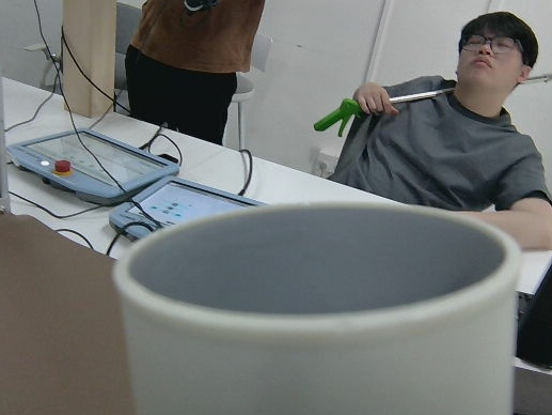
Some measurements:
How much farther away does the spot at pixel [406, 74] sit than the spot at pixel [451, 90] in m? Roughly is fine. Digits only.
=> 0.9
